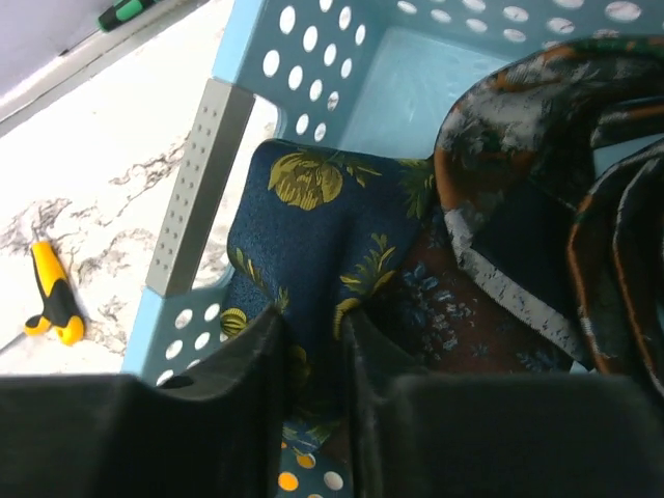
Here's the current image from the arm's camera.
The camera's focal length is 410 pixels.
| camera-to-point at (381, 311) distance | 5 in |
| depth reading for the point at (133, 312) | 11 in |
| d(the point at (251, 363), the point at (215, 78)) | 4 in |
| depth reading for the point at (251, 363) | 3 in |
